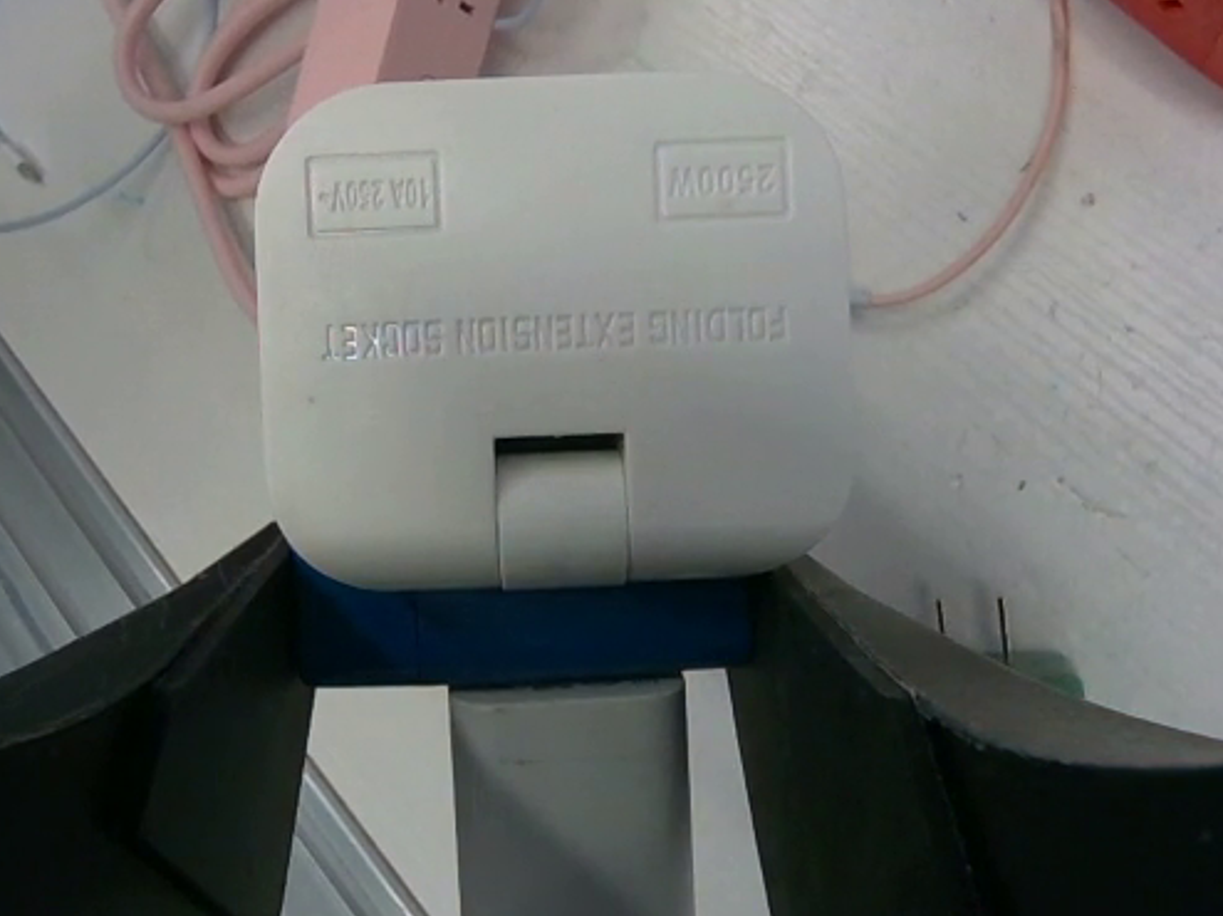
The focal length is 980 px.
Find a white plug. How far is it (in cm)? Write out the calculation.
Pixel: (555, 300)
Endpoints: (264, 342), (848, 320)
Size in pixels = √((848 − 264)² + (342 − 320)²) = 584 px
True size ≈ 6.2 cm
Depth = focal length × true size ÷ size in pixels = 980 × 6.2 ÷ 584 = 10.4 cm
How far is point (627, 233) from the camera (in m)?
0.103
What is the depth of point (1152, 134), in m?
0.218
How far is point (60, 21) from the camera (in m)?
0.375
